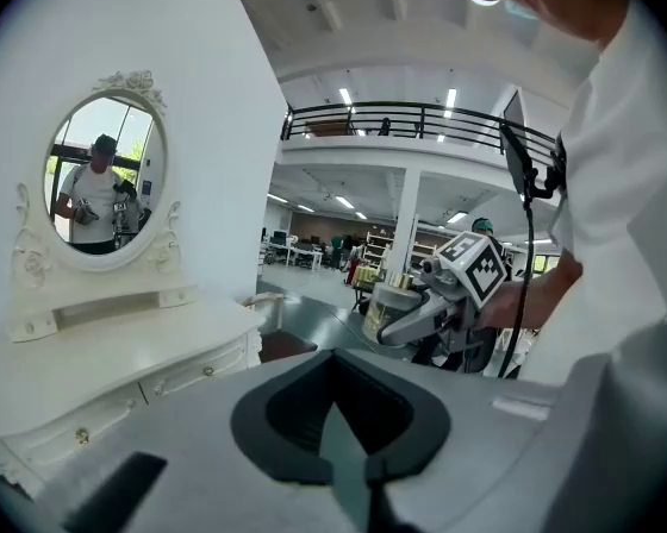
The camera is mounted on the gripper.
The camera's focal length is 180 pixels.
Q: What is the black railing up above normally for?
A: It keeps people from falling off the edge of the upper level.
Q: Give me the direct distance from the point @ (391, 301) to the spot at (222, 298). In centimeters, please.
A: 90.1 cm.
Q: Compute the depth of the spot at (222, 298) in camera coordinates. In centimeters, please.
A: 83.1 cm.
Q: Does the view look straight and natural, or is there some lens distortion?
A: Strong wide-angle distortion with dark corners
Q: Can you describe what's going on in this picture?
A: A white vanity with an oval mirror stands against a white wall on the left, and the mirror reflects a person in a cap and a light shirt. On the right, someone in a white top holds a gripper device with a black-and-white marker on it, gripping a clear container. Behind them is a large, bright workspace with desks and an upper level with a black railing.
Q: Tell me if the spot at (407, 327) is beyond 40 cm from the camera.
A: Nope.
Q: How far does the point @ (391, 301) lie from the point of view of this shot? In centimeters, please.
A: 21.8 cm.
